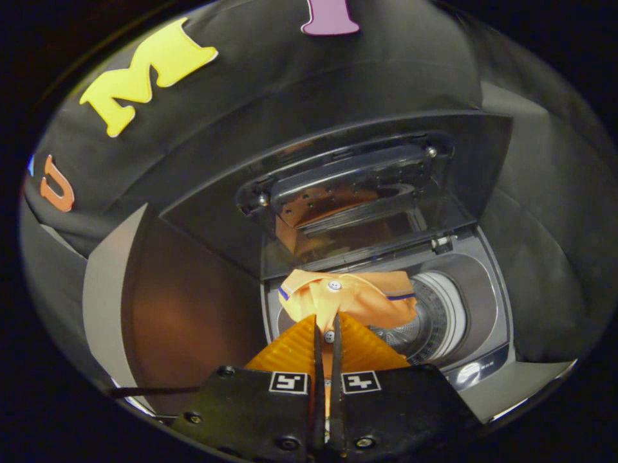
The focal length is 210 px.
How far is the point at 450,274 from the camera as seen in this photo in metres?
0.266

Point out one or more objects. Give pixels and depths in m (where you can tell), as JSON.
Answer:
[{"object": "grey top-loading washing machine", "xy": [488, 308], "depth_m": 0.185}, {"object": "brown glossy panel", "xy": [188, 308]}, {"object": "orange garment", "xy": [349, 298]}, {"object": "drum", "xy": [443, 315]}]

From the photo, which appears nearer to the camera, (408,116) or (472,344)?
(408,116)

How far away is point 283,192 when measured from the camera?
164 mm

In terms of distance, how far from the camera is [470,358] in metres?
0.164

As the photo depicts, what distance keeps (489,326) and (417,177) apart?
25.7cm

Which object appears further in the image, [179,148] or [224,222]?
[179,148]

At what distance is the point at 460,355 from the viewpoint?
18.2 centimetres

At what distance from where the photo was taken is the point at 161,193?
1.679ft

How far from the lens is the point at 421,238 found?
0.242 m

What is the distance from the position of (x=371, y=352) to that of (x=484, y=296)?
24.9cm

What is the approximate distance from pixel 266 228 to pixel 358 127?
0.453 ft

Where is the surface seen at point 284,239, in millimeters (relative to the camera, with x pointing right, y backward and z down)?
(-27, -224, 10)

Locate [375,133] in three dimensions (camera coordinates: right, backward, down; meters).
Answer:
(0.045, -0.125, -0.080)

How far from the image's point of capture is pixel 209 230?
7.94 inches

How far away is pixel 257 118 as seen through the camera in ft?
1.328

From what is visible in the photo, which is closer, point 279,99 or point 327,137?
point 327,137

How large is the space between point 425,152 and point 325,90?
0.389 m
